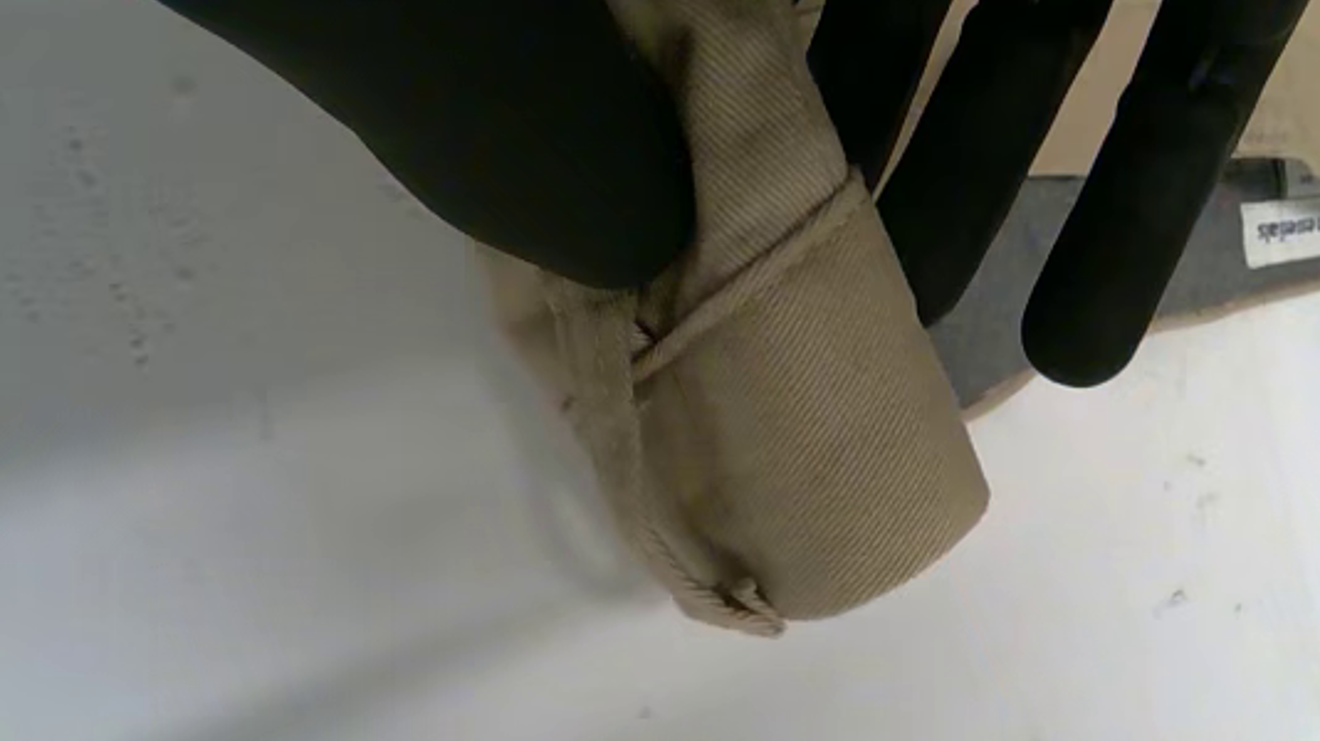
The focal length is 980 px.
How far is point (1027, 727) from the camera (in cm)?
20.9
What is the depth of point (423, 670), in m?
0.149
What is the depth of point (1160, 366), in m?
0.240
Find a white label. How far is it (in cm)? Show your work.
Location: (1306, 228)
Edge pixels: (1310, 198), (1318, 259)
Apparent size = sqrt((1318 - 1310)**2 + (259 - 198)**2) = 62 px
True size ~ 1.8 cm
Depth = focal length * true size / apparent size = 980 * 1.8 / 62 = 28.5 cm
